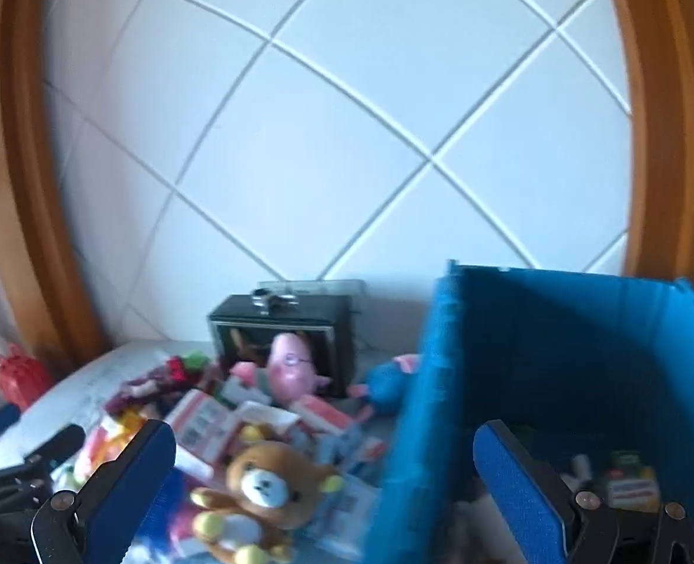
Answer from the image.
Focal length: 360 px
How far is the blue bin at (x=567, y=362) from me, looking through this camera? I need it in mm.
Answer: 480
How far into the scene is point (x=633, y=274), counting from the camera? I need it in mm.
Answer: 558
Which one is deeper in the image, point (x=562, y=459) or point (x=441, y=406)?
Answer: point (x=562, y=459)
